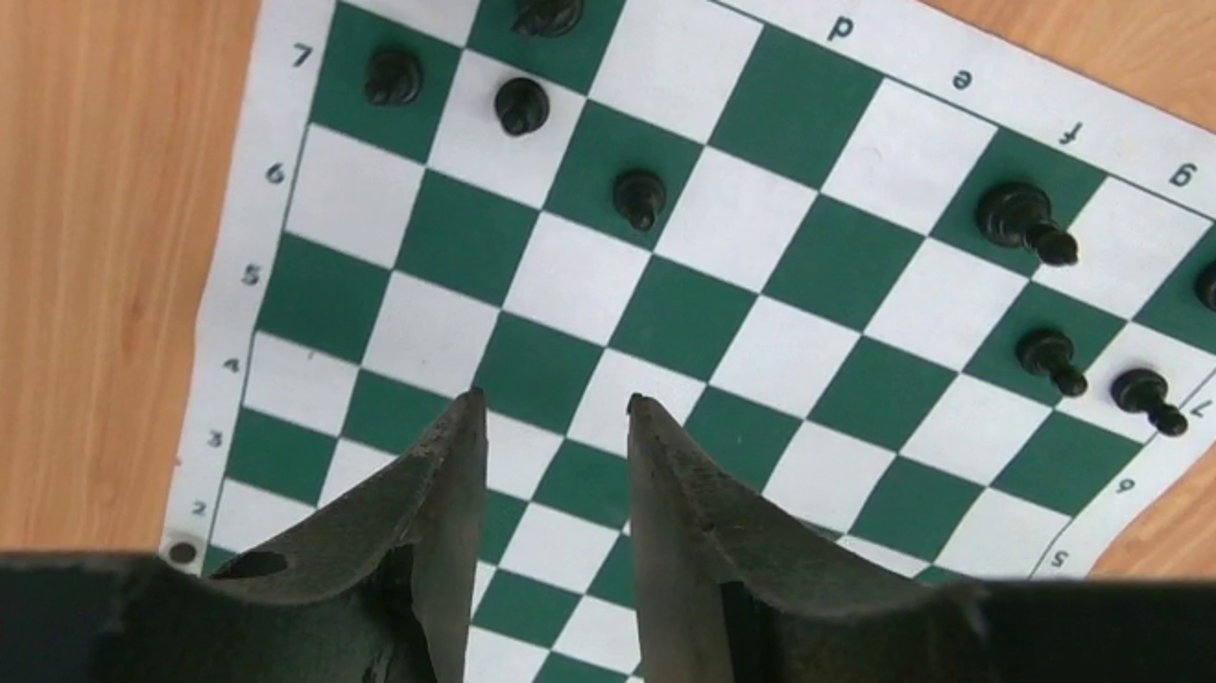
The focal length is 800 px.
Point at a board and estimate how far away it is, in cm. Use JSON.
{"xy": [812, 309], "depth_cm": 25.5}
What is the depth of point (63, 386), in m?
0.288
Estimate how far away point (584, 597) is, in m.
0.322
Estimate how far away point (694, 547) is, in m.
0.082
